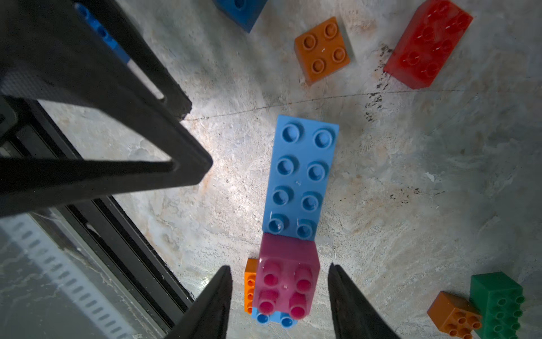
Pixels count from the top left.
Operator: narrower than 1 cm, the pink brick near (287, 278)? Reply YES or NO.
Robot: NO
Operator: How much distance lies between the green brick near (495, 302) and the pink brick near (287, 278), point to point in centimetres? Answer in a sentence.
Robot: My estimate is 24.2 cm.
Operator: Which is nearer to the camera, would you say: the pink brick near (287, 278) or the green brick near (495, 302)? Answer in a sentence.
Robot: The pink brick sits closer.
